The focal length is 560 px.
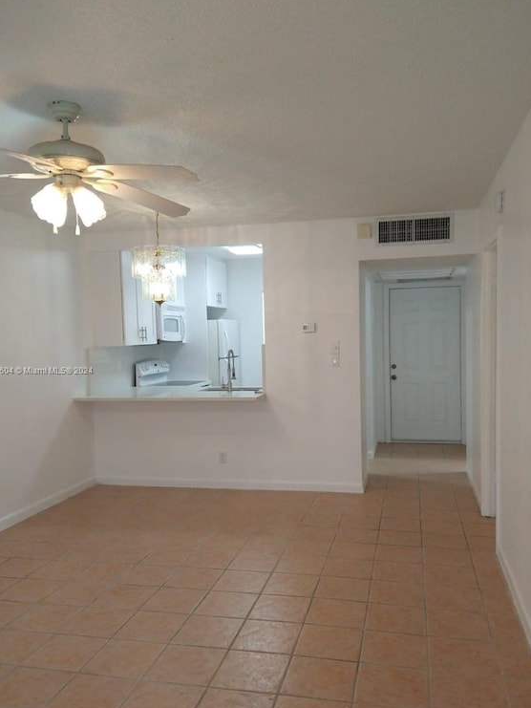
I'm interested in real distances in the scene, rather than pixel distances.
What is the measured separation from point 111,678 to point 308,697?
2.71ft

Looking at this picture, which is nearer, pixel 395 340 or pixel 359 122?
pixel 359 122

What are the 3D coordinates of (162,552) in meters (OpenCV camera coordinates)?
(-0.68, 1.31, 3.68)

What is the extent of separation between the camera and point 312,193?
13.1 ft

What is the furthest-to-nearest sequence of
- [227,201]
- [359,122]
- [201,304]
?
[201,304], [227,201], [359,122]

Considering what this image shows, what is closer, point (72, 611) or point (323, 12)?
point (323, 12)

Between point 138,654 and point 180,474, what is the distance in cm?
286

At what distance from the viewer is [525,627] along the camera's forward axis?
8.30 feet

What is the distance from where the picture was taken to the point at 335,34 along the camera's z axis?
191cm

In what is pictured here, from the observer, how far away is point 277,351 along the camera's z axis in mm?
5026

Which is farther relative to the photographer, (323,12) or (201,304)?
(201,304)

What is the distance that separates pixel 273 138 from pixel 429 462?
4.28 meters

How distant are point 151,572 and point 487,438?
8.38 feet

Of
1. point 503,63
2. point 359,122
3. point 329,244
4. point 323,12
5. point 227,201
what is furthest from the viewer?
point 329,244

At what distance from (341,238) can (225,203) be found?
1.15 meters

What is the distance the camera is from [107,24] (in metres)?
1.84

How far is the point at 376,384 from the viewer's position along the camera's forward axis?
7.07 meters

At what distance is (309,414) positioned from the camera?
4.99 metres

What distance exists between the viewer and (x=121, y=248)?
527cm

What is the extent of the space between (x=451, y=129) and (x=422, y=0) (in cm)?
114

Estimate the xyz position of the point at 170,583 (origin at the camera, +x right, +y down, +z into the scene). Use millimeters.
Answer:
(-546, 1318, 3200)

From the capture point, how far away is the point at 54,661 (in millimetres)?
2445

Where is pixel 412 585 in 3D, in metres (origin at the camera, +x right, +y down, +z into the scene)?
(0.82, 1.29, 3.08)
